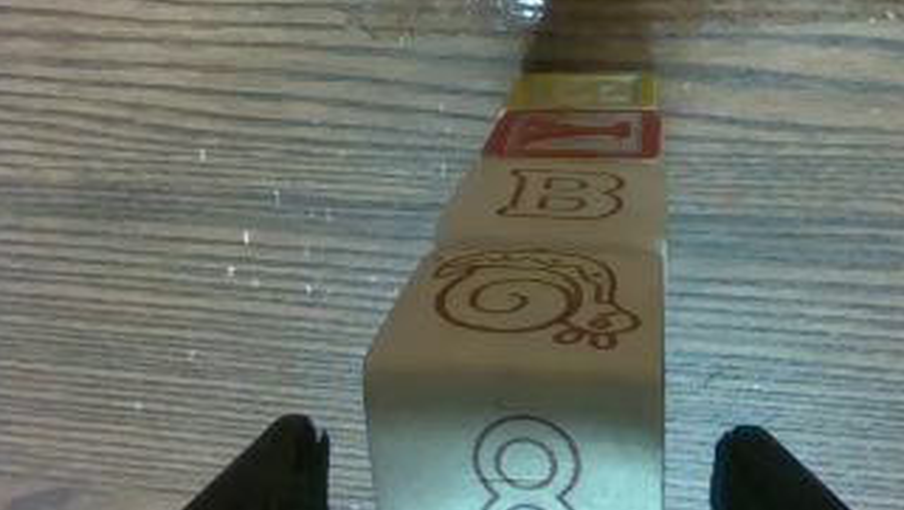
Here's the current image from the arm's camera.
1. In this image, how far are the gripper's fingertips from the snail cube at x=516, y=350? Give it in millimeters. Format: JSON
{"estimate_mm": 14}
